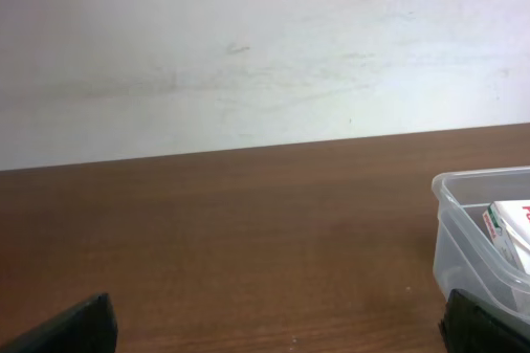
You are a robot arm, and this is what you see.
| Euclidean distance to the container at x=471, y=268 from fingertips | 0.20 metres |
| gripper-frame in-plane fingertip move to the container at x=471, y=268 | right 0.13 metres; down 0.08 metres |
